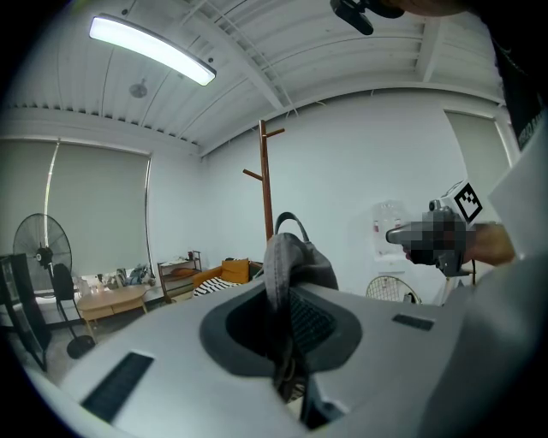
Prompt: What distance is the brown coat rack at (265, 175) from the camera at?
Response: 1.8 ft

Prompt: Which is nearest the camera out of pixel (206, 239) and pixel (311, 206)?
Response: pixel (311, 206)

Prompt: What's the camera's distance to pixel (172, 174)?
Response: 6.3 ft

